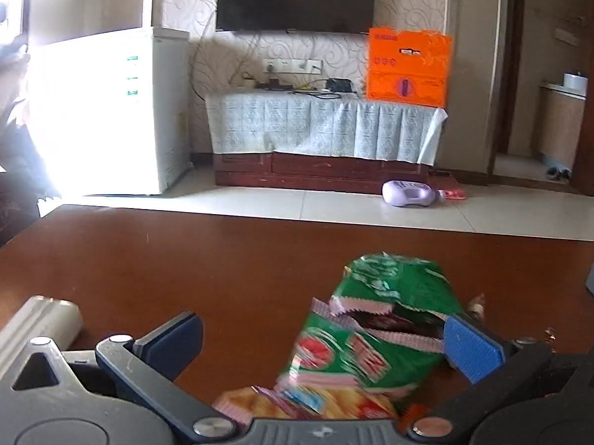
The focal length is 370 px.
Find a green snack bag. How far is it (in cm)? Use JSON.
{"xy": [376, 282], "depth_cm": 31.0}
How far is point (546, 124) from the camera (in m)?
3.09
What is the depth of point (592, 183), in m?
2.34
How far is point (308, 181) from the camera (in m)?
2.00
